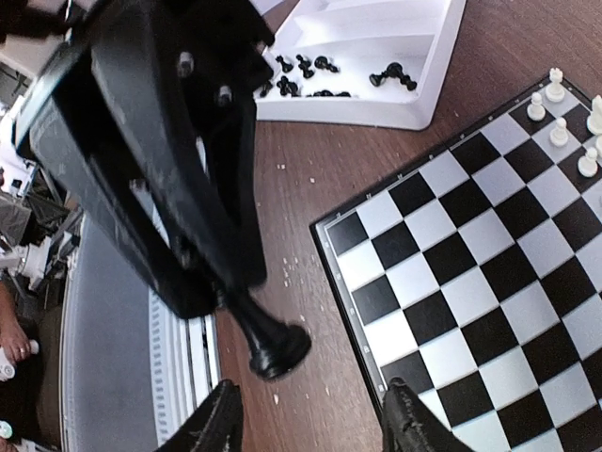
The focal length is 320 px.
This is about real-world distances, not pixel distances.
[INFO] range point column 500, row 243 to point column 134, row 159: 8.7in.
[INFO] farthest of point column 570, row 159 and point column 415, row 153: Point column 415, row 153.
[INFO] which farther point column 545, row 306 vs point column 205, row 92: Point column 545, row 306.
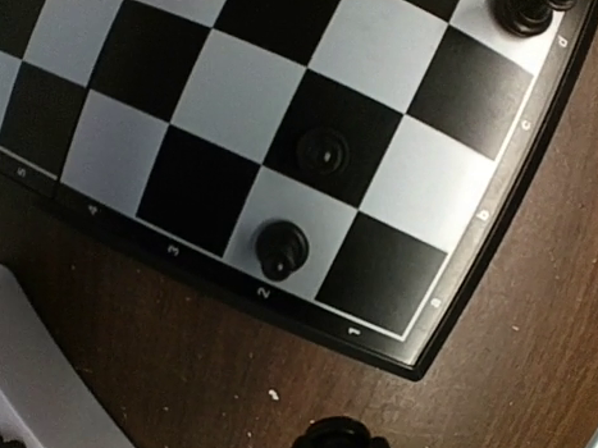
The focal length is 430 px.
[INFO] range point column 488, row 197 to point column 487, row 120: 0.9in.
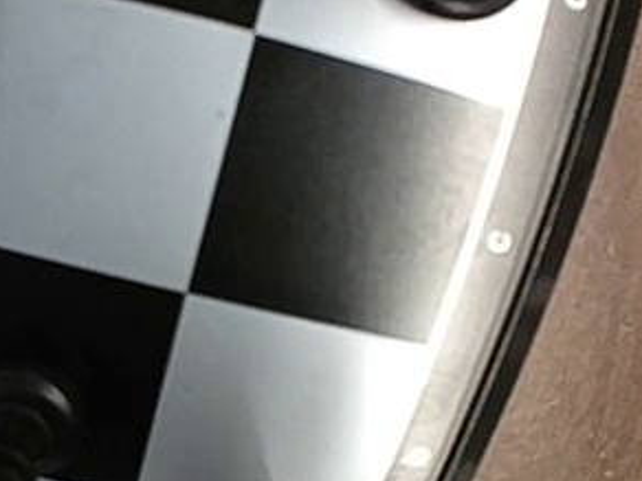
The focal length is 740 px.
[INFO] range point column 638, row 301 to point column 476, row 350: 1.6in.
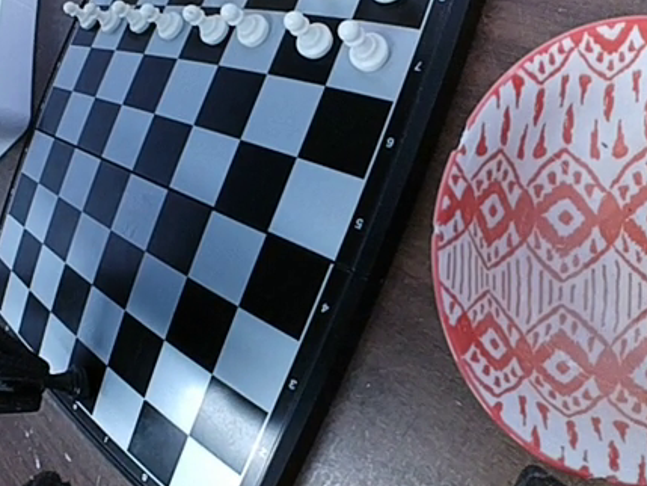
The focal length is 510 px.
[INFO] range point column 104, row 30 to point column 142, row 273: 6.4in.
